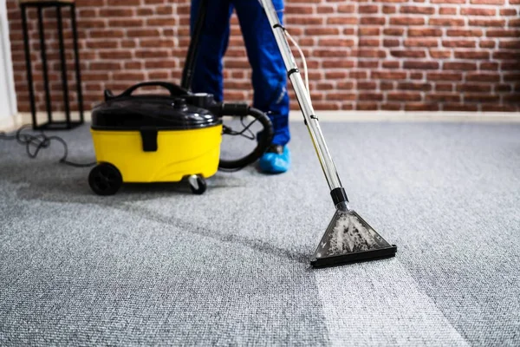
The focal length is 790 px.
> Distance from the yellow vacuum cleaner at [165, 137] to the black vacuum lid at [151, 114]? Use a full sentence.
The distance from the black vacuum lid at [151, 114] to the yellow vacuum cleaner at [165, 137] is 0.09 m.
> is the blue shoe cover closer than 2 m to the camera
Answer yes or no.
No.
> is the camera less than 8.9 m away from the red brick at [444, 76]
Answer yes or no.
Yes.
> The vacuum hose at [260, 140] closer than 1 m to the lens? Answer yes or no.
No.
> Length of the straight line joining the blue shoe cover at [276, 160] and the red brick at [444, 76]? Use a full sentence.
The actual distance between the blue shoe cover at [276, 160] and the red brick at [444, 76] is close to 1.71 m.
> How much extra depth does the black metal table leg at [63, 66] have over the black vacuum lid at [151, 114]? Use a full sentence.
From the camera, the black metal table leg at [63, 66] is more distant than the black vacuum lid at [151, 114] by 1.48 m.
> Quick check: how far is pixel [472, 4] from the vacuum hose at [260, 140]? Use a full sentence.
The distance separating pixel [472, 4] and the vacuum hose at [260, 140] is roughly 1.96 m.
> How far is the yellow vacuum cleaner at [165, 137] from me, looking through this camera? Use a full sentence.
The yellow vacuum cleaner at [165, 137] sits 2.59 m from the camera.
